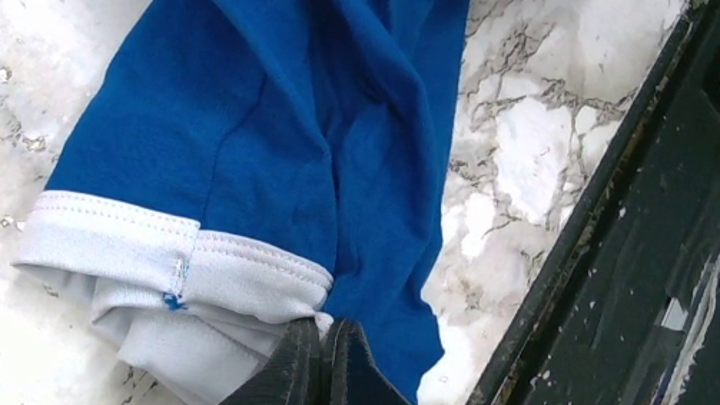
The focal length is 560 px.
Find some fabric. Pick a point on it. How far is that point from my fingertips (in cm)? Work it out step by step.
Where the fingertips would meet: pixel (328, 335), depth ~ 14.9 cm
Fabric: pixel (245, 182), depth ~ 14.9 cm
Forward = object depth - fingertip depth = 14.9 - 14.9 = 0.0 cm
Right of the fingertips ~ -2.2 cm
Down from the fingertips ~ -4.1 cm
Total distance = sqrt(forward**2 + right**2 + down**2) = sqrt(0.0**2 + (-2.2)**2 + (-4.1)**2) = 4.7 cm
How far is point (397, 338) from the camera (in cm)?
18.0
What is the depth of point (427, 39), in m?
0.209
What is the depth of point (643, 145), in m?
0.269
